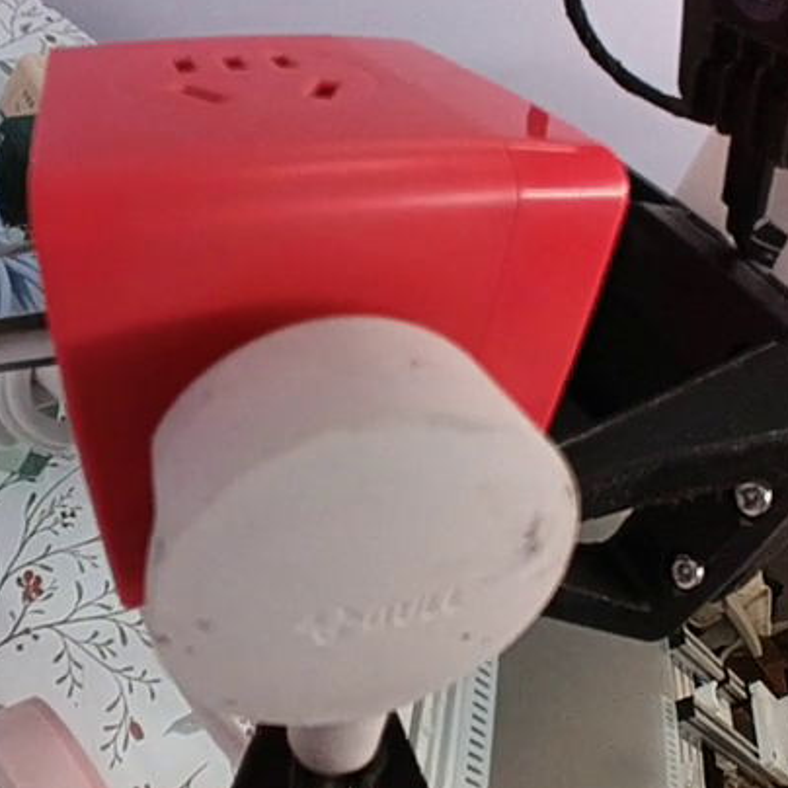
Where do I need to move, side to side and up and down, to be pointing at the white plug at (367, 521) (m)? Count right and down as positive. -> 0.003, -0.058
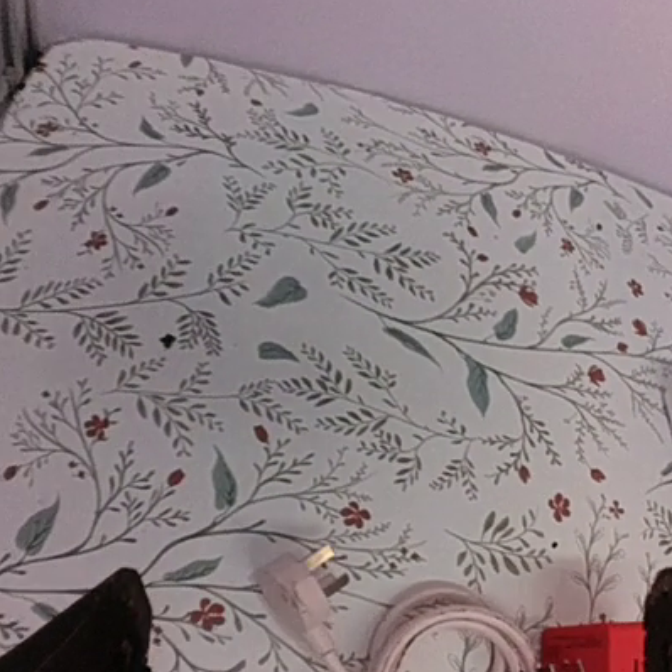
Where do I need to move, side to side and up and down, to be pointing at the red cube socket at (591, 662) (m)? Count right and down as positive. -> 0.095, 0.167
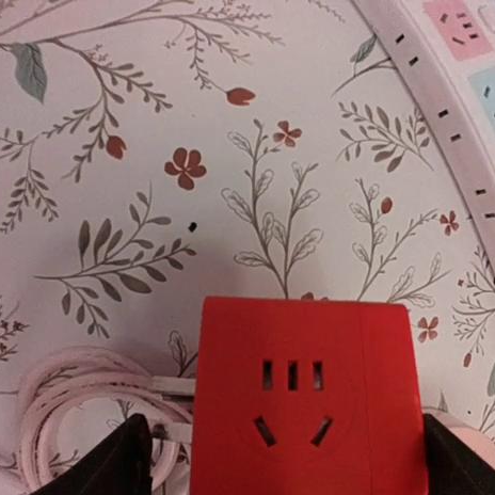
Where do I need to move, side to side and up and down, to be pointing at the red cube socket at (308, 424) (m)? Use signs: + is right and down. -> 0.006, -0.016
